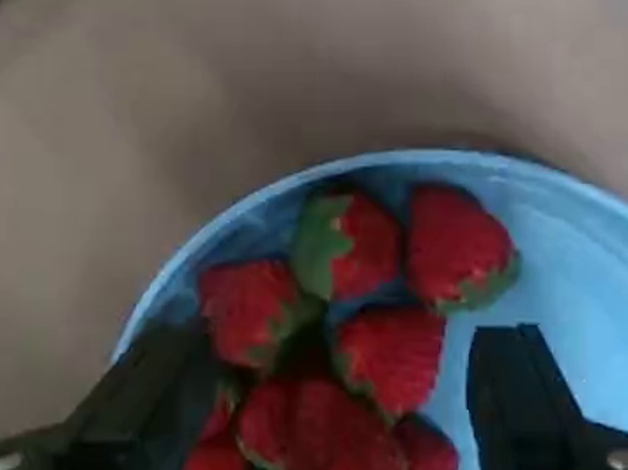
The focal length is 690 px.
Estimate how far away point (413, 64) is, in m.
0.203
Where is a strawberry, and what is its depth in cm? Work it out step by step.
Location: (460, 250)
Opposite edges: (464, 193), (464, 308)
Apparent span = 308 - 193 = 115 px
Real span ≈ 3.1 cm
Depth = focal length · real span / apparent span = 690 · 3.1 / 115 = 18.6 cm
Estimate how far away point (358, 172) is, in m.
0.187
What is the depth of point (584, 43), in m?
0.199
